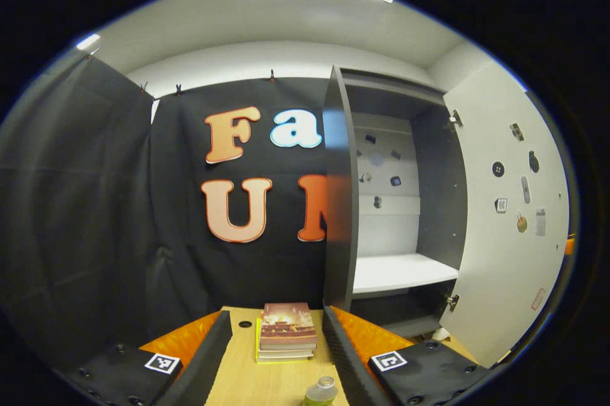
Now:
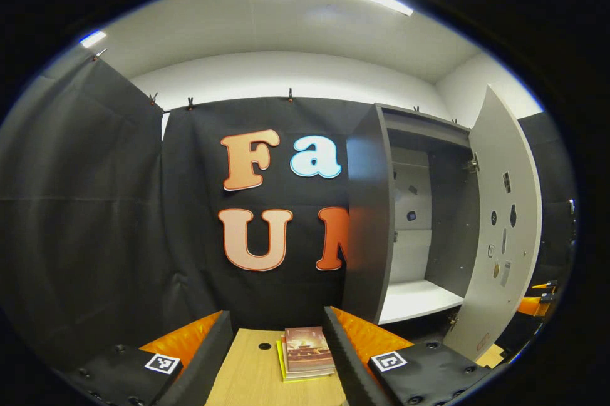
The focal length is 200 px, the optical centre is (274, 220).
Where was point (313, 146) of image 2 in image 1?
[293, 119]
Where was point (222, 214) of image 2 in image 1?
[204, 186]
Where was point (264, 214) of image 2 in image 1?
[244, 183]
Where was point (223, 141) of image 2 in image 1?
[206, 120]
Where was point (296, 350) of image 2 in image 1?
[271, 325]
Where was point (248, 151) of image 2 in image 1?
[230, 127]
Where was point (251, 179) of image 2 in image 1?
[232, 151]
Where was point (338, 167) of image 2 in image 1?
[318, 137]
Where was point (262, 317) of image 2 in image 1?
[244, 292]
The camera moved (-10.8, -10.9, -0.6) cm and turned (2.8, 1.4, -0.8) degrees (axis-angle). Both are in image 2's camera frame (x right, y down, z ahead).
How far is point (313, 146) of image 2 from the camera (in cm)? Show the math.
In image 1: (293, 119)
Lens distortion: too large to triangulate
Estimated depth: about 87.8 cm
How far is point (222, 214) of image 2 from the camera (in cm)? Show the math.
In image 1: (204, 186)
Lens distortion: too large to triangulate
Estimated depth: about 91.3 cm
